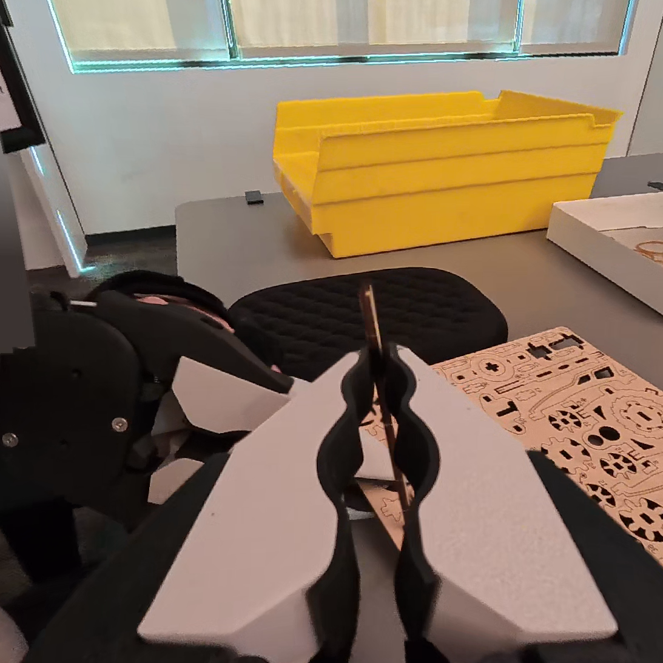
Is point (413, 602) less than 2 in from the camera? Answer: No.
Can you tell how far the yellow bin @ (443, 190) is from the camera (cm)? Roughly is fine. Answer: 44 cm.
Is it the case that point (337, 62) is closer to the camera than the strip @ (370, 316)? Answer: No.
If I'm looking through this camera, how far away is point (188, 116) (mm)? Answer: 2630 mm.
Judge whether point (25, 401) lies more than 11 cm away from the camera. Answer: Yes.
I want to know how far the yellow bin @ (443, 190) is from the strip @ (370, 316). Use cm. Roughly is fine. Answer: 34 cm.
